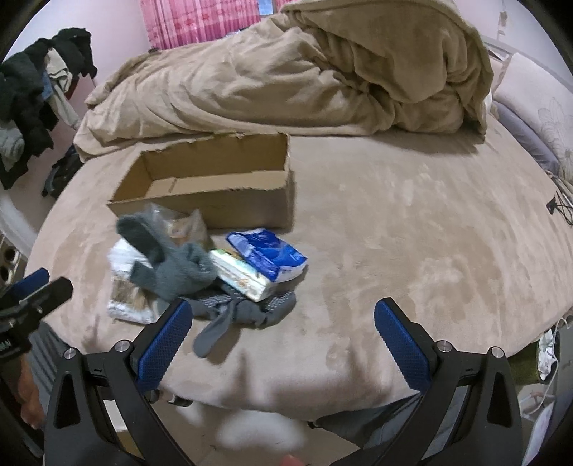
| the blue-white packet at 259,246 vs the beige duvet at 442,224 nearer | the blue-white packet |
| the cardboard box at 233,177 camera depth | 33.4 centimetres |
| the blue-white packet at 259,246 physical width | 7.2 centimetres |
